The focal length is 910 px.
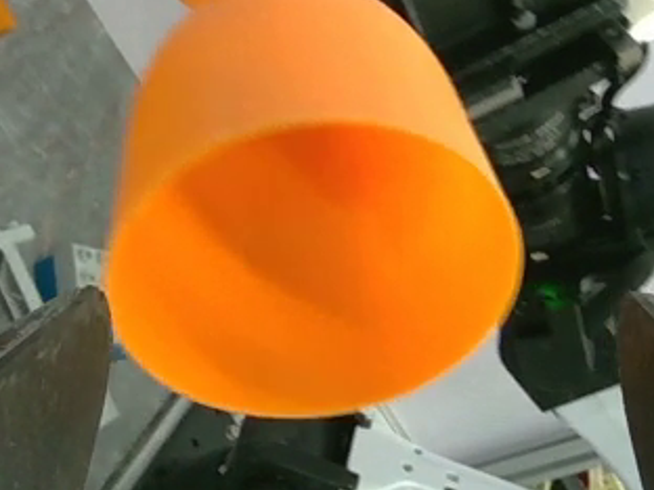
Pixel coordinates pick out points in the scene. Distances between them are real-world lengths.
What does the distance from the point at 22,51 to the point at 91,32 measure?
0.287 feet

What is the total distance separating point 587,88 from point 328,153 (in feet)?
0.547

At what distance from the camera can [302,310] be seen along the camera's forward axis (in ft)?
0.681

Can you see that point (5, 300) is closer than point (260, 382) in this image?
No

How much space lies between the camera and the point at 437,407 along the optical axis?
35.85 inches

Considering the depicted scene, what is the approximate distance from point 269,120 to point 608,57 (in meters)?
0.213

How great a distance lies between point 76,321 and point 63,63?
24.34 inches

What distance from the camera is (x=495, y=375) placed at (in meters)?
0.875

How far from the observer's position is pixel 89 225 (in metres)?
0.670

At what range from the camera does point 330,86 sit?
162 millimetres

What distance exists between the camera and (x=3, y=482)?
0.110m

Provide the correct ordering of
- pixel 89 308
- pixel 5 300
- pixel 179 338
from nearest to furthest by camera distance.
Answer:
pixel 89 308 < pixel 179 338 < pixel 5 300

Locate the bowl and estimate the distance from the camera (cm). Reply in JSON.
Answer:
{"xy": [311, 202], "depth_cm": 21.2}

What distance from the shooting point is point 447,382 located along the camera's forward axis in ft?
2.928

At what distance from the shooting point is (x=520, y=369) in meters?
0.428

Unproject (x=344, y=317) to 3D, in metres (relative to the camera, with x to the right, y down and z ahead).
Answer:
(0.004, 0.016, 0.207)

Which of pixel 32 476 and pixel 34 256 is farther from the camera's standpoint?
pixel 34 256

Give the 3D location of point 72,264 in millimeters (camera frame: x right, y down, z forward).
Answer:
(-162, 12, 589)
